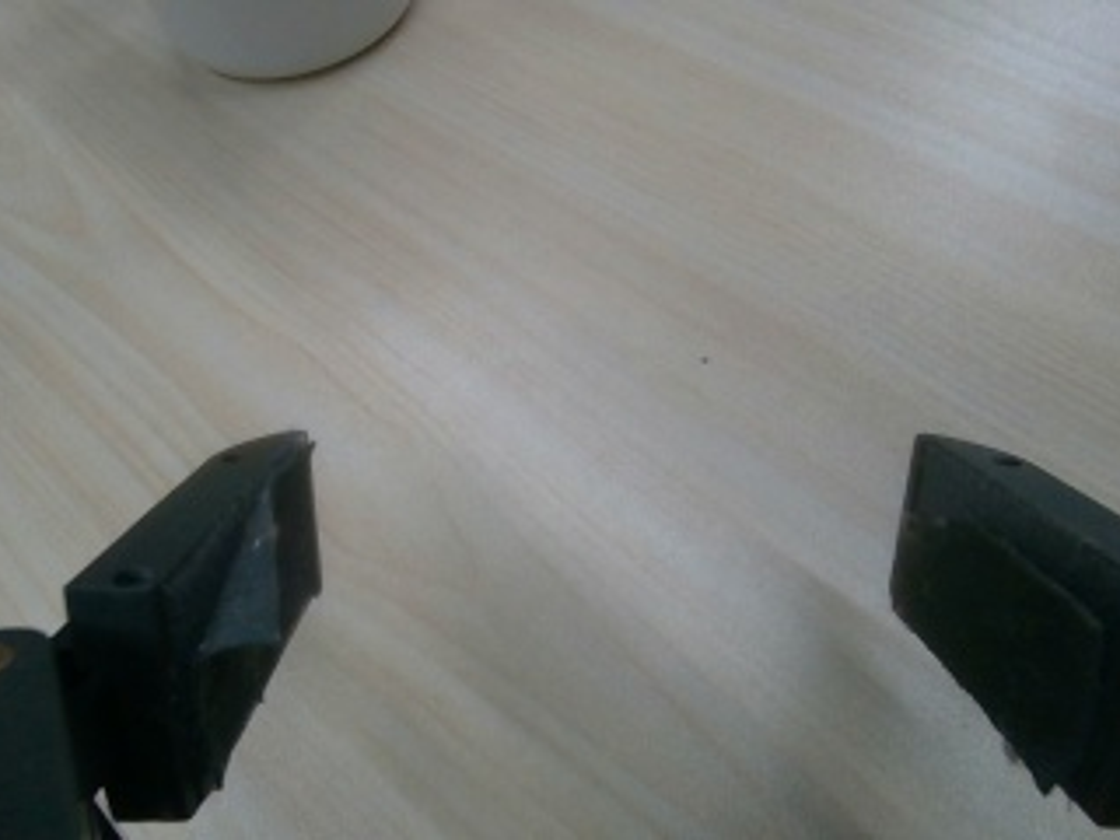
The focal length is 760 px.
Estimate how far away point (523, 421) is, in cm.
14.4
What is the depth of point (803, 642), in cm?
12.0
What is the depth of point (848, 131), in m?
0.169
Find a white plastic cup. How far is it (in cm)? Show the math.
Pixel: (260, 40)
Endpoints: (176, 40), (376, 40)
Span in pixels = 376 - 176 = 200 px
Physical span: about 5.0 cm
Distance from the camera = focal length * physical span / span in pixels = 760 * 5.0 / 200 = 19.0 cm
